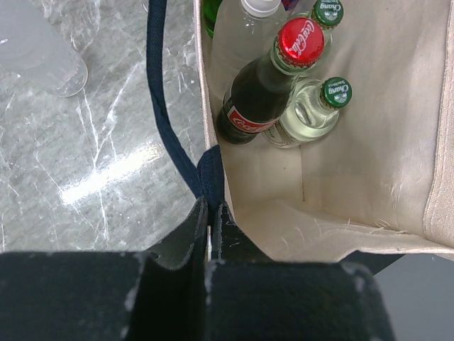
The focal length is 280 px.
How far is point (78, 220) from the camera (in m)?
0.370
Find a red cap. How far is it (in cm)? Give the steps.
Position in the image: (300, 38)
Edges: (300, 18), (300, 67)
Span in pixels = 67 - 18 = 49 px
Real span: about 2.7 cm
Depth = focal length * real span / span in pixels = 280 * 2.7 / 49 = 15.4 cm
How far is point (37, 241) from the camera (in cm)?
36.4
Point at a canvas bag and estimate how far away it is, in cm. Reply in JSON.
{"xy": [367, 188], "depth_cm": 24.9}
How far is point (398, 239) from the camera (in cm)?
16.5
